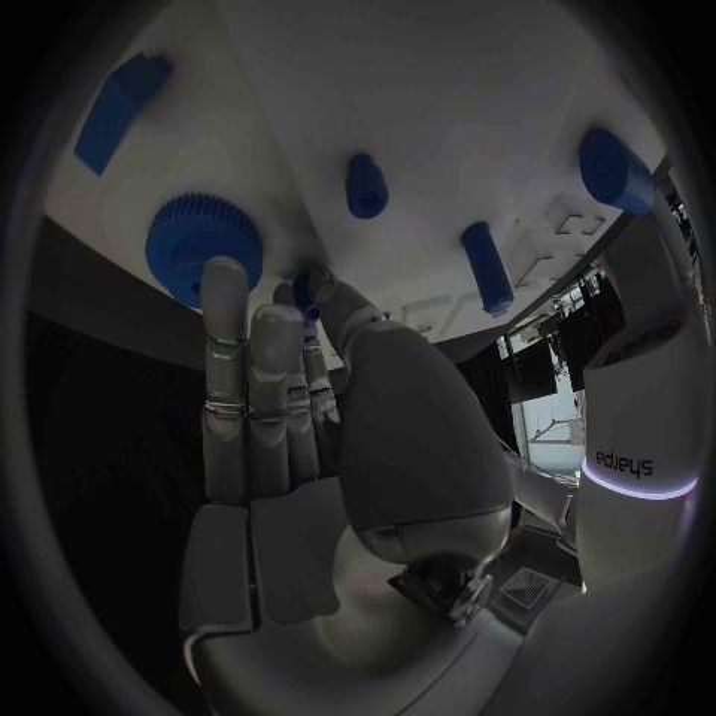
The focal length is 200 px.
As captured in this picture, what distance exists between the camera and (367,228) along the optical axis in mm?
83

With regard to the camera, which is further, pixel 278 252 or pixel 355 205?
pixel 278 252

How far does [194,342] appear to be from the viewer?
0.17 meters

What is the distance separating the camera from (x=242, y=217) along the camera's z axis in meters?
0.07

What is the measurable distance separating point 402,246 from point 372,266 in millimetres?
19

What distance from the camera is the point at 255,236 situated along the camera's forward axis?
0.273 ft

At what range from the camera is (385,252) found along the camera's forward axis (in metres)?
0.10

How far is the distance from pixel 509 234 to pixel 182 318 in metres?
0.27

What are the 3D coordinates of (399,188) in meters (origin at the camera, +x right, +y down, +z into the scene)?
(0.018, -0.053, 0.066)

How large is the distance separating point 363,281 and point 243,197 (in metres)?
0.07

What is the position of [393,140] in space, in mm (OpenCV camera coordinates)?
(13, -56, 49)

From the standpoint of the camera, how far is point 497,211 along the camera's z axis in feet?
0.25

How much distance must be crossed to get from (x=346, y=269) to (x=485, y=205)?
0.254 feet

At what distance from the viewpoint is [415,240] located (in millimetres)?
93

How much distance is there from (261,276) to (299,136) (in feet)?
0.28

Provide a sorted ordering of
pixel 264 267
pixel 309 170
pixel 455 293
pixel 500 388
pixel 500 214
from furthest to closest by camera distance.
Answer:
pixel 500 388, pixel 455 293, pixel 264 267, pixel 500 214, pixel 309 170

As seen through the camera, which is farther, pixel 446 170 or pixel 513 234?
pixel 513 234

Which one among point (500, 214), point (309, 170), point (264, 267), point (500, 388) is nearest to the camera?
point (309, 170)

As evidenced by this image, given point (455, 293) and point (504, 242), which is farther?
point (455, 293)

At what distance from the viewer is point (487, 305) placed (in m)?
0.08

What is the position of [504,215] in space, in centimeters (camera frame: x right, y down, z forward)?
(8.1, -6.1, 7.8)

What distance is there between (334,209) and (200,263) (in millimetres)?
60

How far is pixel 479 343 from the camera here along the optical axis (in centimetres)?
46.3
